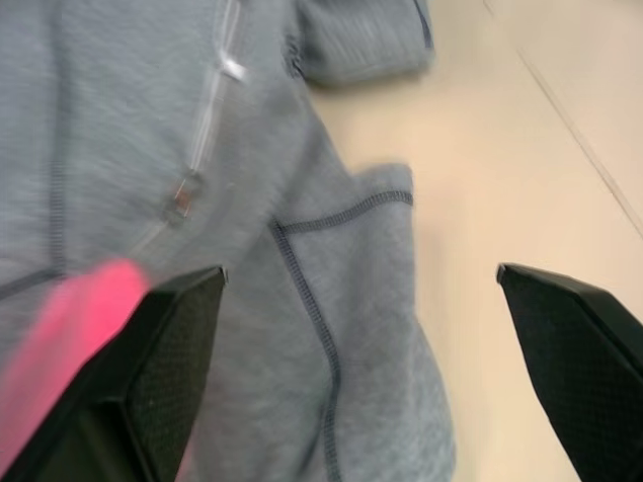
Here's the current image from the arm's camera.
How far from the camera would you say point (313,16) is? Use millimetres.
229 mm
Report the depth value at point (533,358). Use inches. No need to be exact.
3 in
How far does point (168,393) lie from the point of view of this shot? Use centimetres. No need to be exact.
7 cm
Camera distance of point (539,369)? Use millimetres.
85 mm
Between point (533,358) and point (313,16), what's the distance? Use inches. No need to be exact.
9 in
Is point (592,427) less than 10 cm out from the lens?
yep
